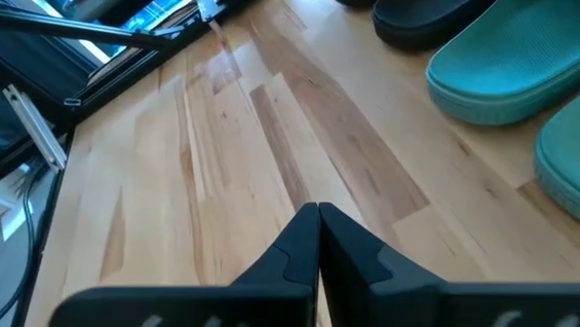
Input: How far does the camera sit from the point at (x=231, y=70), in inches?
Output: 17.1in
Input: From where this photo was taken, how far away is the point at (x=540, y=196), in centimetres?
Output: 18.9cm
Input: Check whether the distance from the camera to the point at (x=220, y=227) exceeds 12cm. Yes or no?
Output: yes
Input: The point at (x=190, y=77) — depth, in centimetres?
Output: 47.7cm
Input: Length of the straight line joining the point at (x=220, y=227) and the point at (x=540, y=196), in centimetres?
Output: 23.2cm
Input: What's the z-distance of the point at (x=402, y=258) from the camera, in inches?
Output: 2.7in
